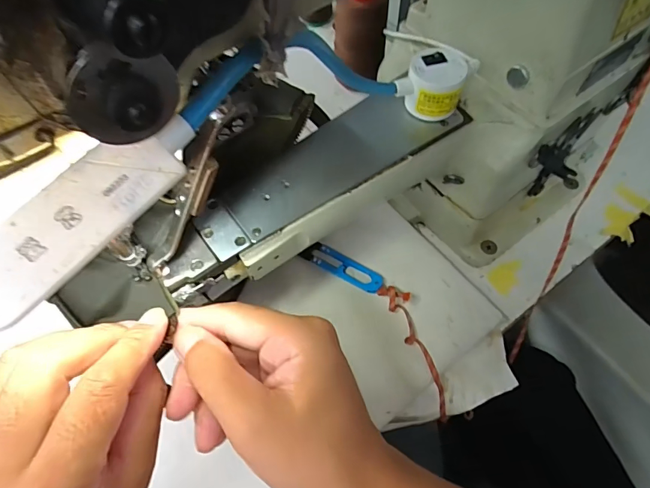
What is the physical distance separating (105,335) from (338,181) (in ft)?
0.512

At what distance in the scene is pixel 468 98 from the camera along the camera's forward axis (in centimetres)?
29.4

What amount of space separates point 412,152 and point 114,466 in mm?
238

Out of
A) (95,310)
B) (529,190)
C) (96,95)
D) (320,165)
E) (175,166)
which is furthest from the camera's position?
(529,190)

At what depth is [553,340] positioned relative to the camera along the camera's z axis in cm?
61.6

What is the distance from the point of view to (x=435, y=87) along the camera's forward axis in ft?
0.861

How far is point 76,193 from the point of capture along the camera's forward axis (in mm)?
122

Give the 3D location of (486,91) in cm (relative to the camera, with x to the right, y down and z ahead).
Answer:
(11.2, -10.6, 28.9)

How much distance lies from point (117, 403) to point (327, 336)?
0.096 meters

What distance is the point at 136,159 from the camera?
0.130m

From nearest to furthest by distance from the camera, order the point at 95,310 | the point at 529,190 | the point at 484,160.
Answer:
1. the point at 95,310
2. the point at 484,160
3. the point at 529,190

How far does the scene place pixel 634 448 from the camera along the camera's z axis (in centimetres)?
60.3

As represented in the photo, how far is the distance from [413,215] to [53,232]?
1.140 feet

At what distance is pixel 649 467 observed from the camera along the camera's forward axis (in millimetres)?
598

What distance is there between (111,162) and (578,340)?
0.634m

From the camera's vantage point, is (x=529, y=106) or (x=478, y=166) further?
(x=478, y=166)

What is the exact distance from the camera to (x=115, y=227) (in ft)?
0.425

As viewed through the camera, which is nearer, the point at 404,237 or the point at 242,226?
the point at 242,226

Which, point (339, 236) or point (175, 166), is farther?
point (339, 236)

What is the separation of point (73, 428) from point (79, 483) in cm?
2.0

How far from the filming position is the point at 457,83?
0.854 feet

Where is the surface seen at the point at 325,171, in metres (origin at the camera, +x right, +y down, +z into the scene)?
(0.000, -0.047, 0.271)

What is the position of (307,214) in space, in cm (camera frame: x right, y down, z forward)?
(-1.1, -1.8, 25.7)
